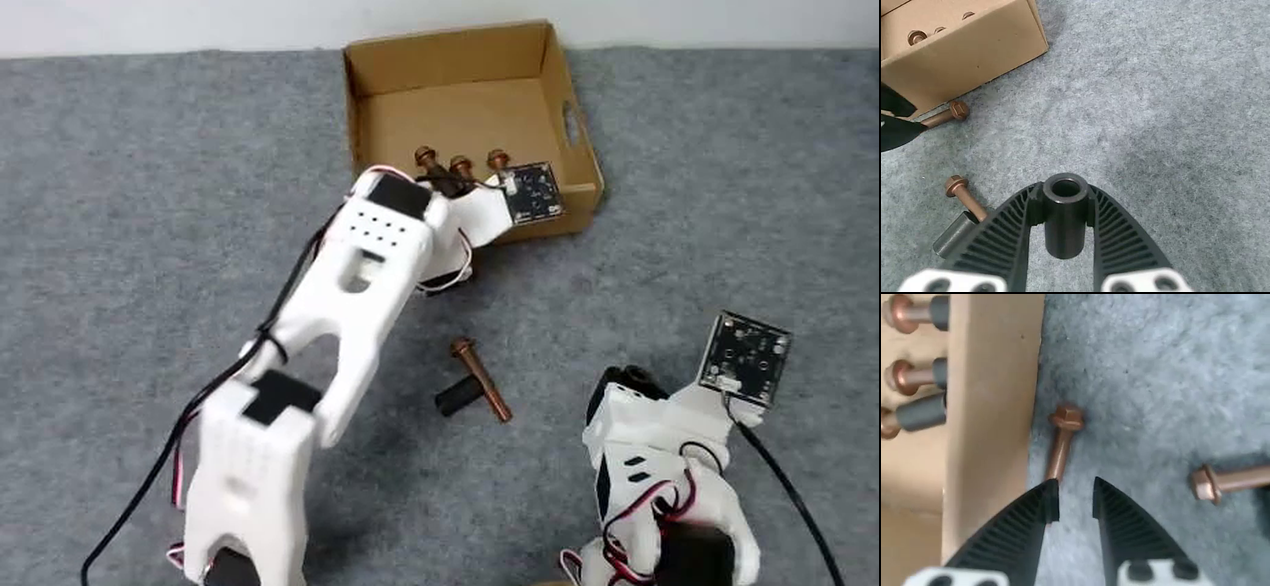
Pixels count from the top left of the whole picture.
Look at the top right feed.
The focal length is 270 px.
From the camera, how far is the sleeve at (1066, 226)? Looks like 11.0 centimeters.
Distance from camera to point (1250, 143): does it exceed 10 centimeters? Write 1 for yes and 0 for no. 1
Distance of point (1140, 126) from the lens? The camera is 23.3 centimeters from point (1140, 126).
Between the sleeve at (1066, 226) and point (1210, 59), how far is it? Around 21.1 centimeters, point to point.
